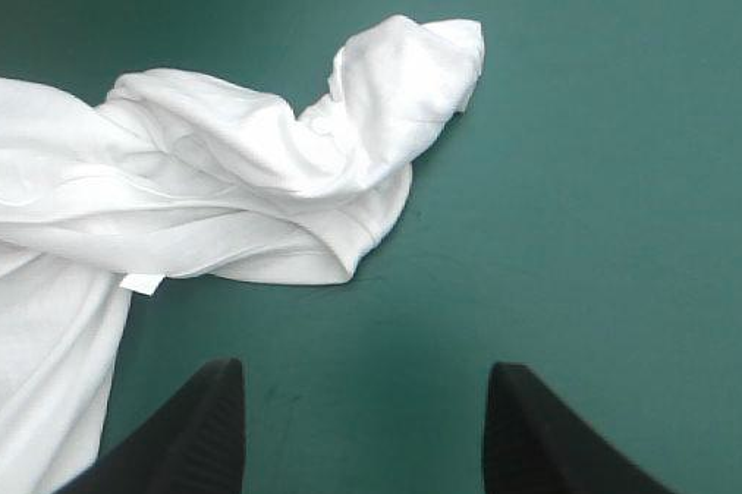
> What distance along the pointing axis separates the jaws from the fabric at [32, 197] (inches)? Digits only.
9.5
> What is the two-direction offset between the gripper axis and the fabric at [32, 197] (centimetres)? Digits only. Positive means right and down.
[-16.4, 4.4]
